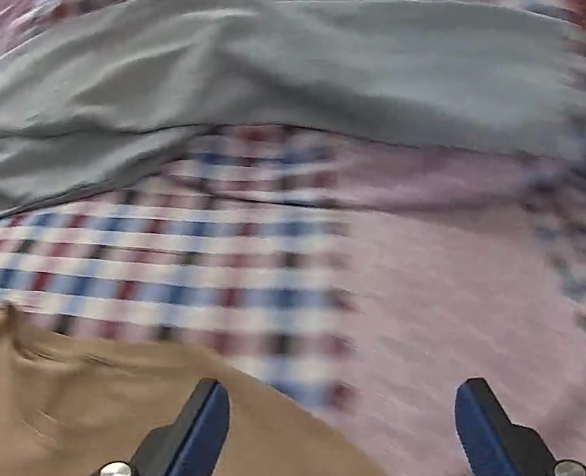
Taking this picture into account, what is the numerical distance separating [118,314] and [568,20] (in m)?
0.609

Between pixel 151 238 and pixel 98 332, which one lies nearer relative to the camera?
pixel 98 332

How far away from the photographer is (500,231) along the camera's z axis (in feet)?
1.527

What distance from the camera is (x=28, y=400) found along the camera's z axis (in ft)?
0.941

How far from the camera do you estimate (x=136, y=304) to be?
37.5 cm

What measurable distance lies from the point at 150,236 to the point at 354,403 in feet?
0.897

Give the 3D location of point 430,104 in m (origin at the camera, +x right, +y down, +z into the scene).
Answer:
(0.156, -0.157, 0.474)

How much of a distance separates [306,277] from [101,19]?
541 mm

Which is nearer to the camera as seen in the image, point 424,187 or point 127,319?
point 127,319

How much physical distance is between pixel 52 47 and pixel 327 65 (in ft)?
1.448

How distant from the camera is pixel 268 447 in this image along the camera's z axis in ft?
0.897

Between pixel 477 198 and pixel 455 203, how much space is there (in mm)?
31

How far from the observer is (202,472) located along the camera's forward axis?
8.7 cm

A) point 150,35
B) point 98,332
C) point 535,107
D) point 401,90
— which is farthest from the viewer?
point 150,35

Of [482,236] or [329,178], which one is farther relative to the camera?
[329,178]

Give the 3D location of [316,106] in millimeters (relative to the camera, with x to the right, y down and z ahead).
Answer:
(27, -167, 535)

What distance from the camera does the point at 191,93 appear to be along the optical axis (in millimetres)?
536

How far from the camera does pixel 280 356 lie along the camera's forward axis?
34.0cm

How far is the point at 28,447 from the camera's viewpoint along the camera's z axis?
0.845 ft

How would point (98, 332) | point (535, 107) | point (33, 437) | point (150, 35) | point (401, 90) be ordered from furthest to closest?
point (150, 35) → point (401, 90) → point (535, 107) → point (98, 332) → point (33, 437)

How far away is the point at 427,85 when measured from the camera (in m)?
0.484

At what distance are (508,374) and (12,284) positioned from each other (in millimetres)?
480

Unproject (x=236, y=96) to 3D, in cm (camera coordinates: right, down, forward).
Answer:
(-7.6, -18.3, 54.2)
